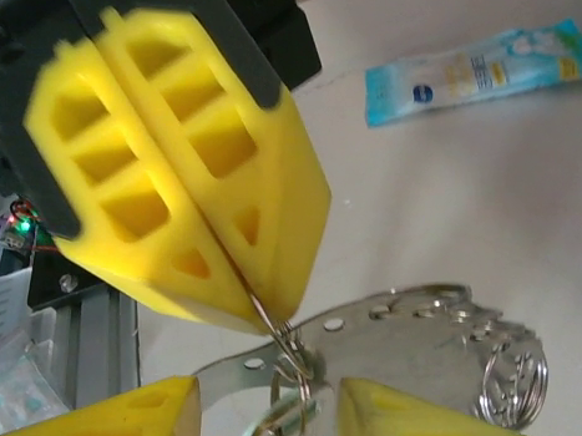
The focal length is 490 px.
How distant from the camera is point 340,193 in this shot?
36.6 cm

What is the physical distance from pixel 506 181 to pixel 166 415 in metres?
0.32

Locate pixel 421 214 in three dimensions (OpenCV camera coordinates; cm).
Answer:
(8.8, -0.2, 33.5)

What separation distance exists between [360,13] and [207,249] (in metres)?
0.54

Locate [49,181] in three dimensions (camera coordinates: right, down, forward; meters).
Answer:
(-0.045, -0.007, 0.088)

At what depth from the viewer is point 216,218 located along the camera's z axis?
0.275ft

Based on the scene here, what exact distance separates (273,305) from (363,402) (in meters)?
0.02

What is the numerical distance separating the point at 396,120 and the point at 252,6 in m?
0.29

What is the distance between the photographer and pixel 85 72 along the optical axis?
0.09 metres

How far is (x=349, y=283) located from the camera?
0.31 metres

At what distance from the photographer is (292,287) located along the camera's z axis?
8.8cm

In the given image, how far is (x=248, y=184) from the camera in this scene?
0.09 meters

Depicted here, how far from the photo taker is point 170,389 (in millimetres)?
82

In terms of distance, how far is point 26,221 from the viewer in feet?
1.30

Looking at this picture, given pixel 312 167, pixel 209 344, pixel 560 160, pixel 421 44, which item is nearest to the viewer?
pixel 312 167

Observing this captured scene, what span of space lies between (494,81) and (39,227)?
38.7 cm

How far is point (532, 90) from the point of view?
0.40 metres

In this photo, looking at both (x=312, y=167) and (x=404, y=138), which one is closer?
(x=312, y=167)

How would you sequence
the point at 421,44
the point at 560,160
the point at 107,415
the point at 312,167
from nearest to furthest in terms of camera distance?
1. the point at 107,415
2. the point at 312,167
3. the point at 560,160
4. the point at 421,44

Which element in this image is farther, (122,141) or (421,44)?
(421,44)

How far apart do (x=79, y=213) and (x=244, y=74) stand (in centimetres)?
3.9

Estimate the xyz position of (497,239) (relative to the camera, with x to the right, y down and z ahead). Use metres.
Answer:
(0.127, 0.014, 0.307)

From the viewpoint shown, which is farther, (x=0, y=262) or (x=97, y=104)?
(x=0, y=262)
